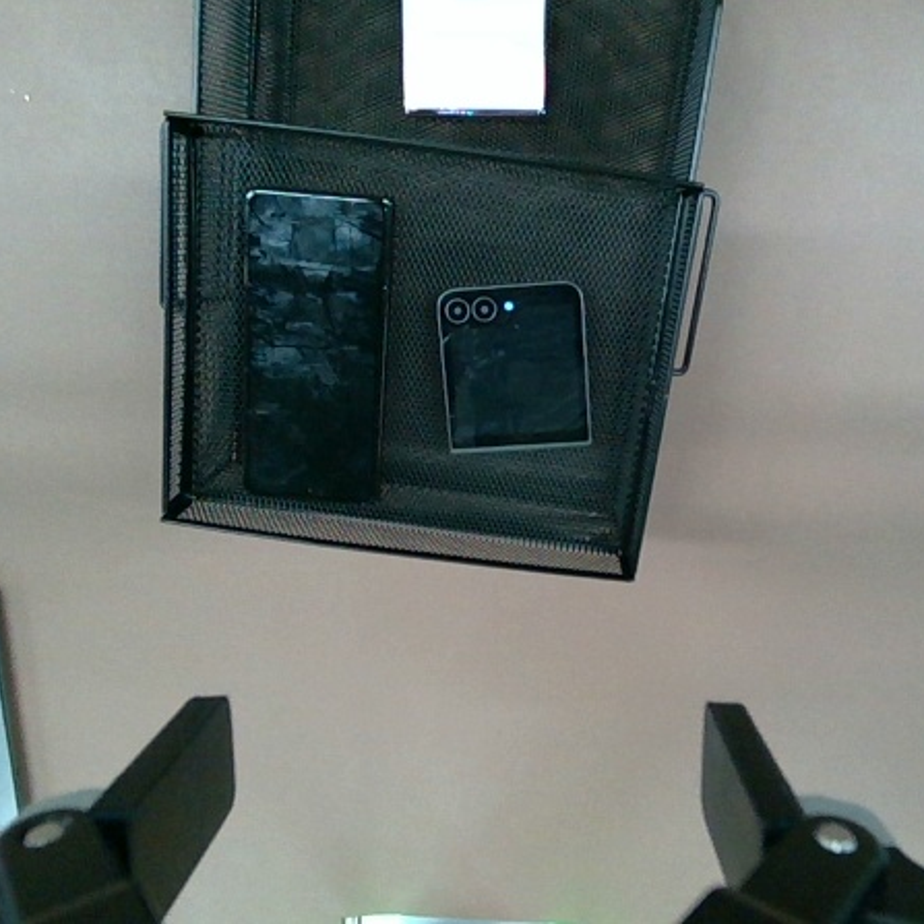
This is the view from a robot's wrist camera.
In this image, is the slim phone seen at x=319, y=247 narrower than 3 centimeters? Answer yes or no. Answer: no
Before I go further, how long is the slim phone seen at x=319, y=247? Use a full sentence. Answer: The physical length of the slim phone seen at x=319, y=247 comes to roughly 15.4 centimeters.
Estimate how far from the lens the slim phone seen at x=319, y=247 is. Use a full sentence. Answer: From where the picture was taken, the slim phone seen at x=319, y=247 is about 38.5 centimeters away.
